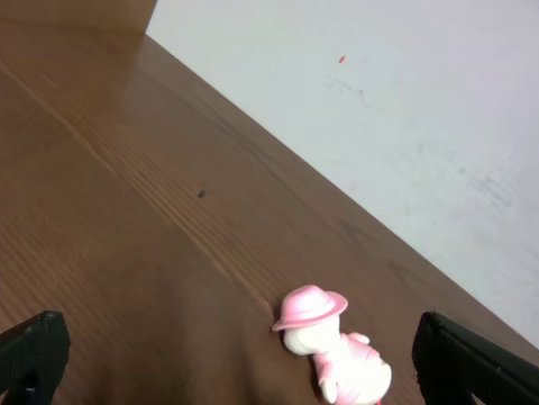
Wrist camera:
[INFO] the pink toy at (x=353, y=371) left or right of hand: Right.
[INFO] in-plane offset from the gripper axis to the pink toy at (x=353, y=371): 3.7 inches to the right; 6.8 inches down.
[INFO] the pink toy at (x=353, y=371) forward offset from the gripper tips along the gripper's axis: 5.0 inches.
